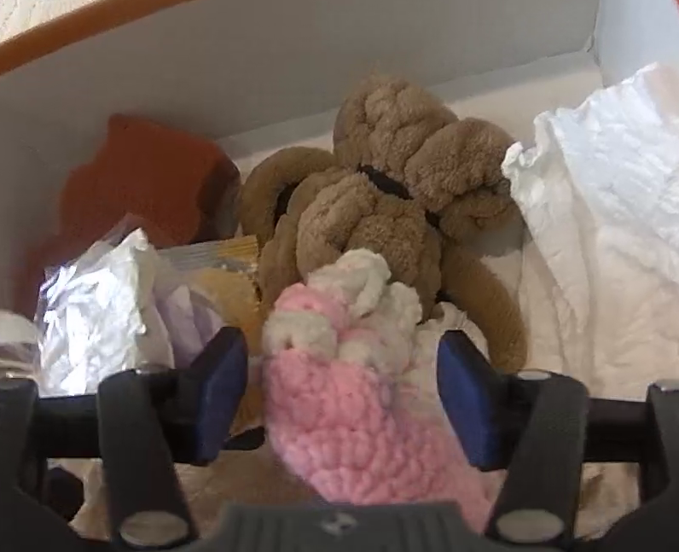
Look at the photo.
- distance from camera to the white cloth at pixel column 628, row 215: 18.6 cm
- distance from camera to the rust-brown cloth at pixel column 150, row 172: 26.3 cm
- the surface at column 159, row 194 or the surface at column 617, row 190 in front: the surface at column 617, row 190
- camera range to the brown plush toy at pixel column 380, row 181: 22.6 cm
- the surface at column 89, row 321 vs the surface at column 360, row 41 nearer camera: the surface at column 89, row 321
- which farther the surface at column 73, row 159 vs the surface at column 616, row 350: the surface at column 73, row 159
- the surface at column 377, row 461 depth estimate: 11.9 cm
